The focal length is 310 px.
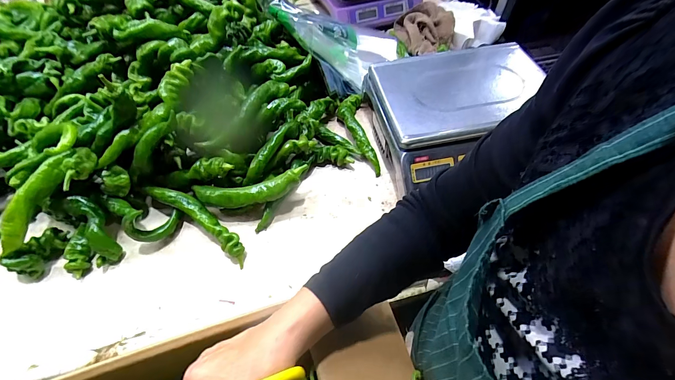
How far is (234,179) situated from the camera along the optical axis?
1.863 feet

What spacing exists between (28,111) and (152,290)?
16.33 inches

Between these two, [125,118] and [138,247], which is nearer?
[125,118]

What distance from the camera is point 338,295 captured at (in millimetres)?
292

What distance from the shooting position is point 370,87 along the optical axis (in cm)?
64.4

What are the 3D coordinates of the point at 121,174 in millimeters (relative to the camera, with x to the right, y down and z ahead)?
(-351, -26, 507)

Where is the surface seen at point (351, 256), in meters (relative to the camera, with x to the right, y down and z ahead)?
(0.015, 0.068, 0.320)

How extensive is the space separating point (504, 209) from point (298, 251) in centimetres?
38.1

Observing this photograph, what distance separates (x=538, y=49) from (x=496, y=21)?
18.4cm

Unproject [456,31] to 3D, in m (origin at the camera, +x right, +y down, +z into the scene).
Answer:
(0.305, -0.405, 0.798)

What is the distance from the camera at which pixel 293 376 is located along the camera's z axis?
0.25m

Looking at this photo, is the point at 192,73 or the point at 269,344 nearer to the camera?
the point at 269,344

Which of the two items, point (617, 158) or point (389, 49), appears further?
point (389, 49)

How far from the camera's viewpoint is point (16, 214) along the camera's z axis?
1.479 feet

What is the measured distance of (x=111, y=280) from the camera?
19.94 inches

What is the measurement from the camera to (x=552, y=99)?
222 mm

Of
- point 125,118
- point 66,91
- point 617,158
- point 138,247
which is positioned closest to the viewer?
point 617,158

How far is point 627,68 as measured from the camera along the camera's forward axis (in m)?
0.18

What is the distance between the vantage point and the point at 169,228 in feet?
1.77

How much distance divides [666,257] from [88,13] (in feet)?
2.95

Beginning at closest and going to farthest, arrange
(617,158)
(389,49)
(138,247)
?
(617,158) < (138,247) < (389,49)

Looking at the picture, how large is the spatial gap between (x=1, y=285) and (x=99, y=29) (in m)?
0.45

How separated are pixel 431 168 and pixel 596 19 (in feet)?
1.08
